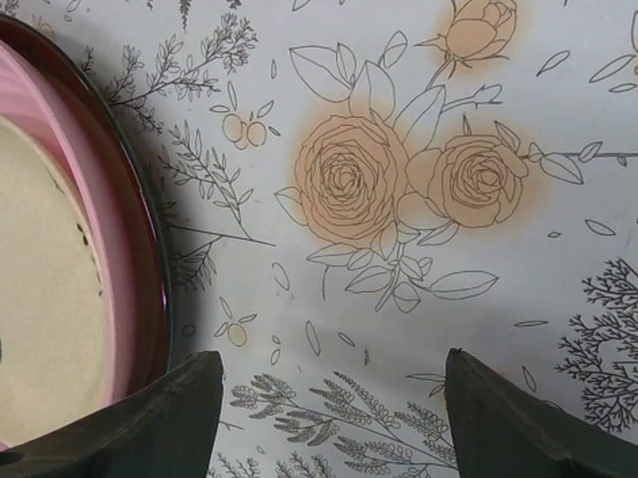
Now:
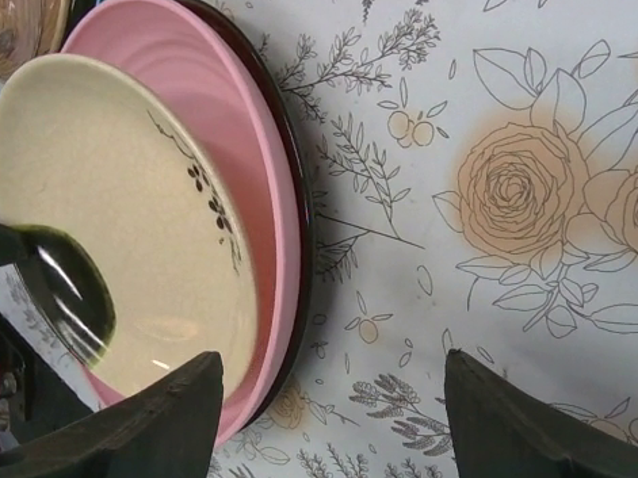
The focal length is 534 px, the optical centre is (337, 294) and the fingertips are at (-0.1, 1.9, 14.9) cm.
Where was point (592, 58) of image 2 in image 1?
[393, 49]
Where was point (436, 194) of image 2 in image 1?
[278, 191]
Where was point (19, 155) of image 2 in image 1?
out of view
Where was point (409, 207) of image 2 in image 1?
[255, 207]
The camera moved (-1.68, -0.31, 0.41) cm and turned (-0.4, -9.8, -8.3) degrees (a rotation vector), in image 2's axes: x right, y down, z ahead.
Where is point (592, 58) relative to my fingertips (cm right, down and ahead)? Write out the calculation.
Match in image 1: (393, 49)
Lens distortion: small
With the camera's turn undone = (393, 49) rotated by (0.4, 9.8, 8.3) degrees = (525, 53)
Disparity in x = 525 - 592 = -67 px
Pixels from centre = 525 - 337 = 188 px
Depth = (focal length * move right - pixels from centre * move ahead) / disparity = (534 * (-1.68) - 188 * 0.41) / (-67) = (-897.12 - 77.08) / (-67) = -974.2 / (-67) = 14.5 cm
Right of the camera = (x - centre x) * depth / focal length = (592 - 337) * 14.5 / 534 = 6.9 cm
Down from the camera = (y - centre y) * depth / focal length = (58 - 294) * 14.5 / 534 = -6.4 cm
From the fingertips = (right, down, depth) - fingertips = (6.9, -6.4, 14.5) - (-0.1, 1.9, 14.9) = (7.0, -8.3, -0.4) cm
Between the fingers? no
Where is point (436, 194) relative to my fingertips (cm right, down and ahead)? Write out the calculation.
Match in image 1: (278, 191)
Lens distortion: small
With the camera's turn undone = (278, 191) rotated by (0.4, 9.8, 8.3) degrees = (385, 186)
Disparity in x = 385 - 436 = -51 px
Pixels from centre = 385 - 337 = 48 px
Depth = (focal length * move right - pixels from centre * move ahead) / disparity = (534 * (-1.68) - 48 * 0.41) / (-51) = (-897.12 - 19.68) / (-51) = -916.8 / (-51) = 18.0 cm
Right of the camera = (x - centre x) * depth / focal length = (436 - 337) * 18.0 / 534 = 3.3 cm
Down from the camera = (y - centre y) * depth / focal length = (194 - 294) * 18.0 / 534 = -3.4 cm
From the fingertips = (right, down, depth) - fingertips = (3.3, -3.4, 18.0) - (-0.1, 1.9, 14.9) = (3.4, -5.3, 3.1) cm
Between the fingers? no
